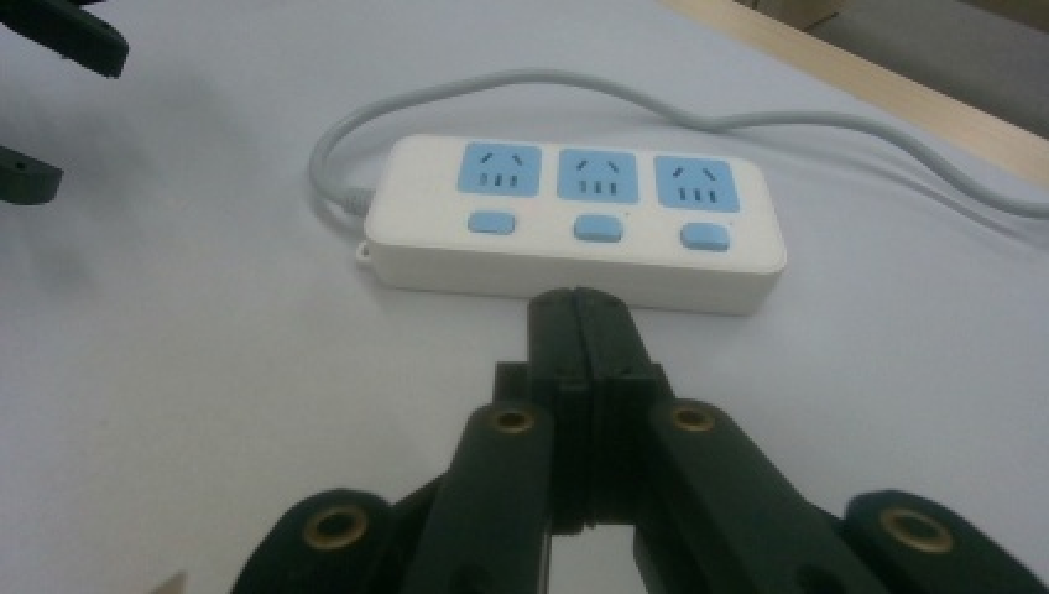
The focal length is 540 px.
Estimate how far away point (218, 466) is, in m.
0.18
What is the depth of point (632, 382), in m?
0.08
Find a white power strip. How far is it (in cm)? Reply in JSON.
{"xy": [518, 219], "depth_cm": 21.8}
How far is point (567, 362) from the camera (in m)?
0.09
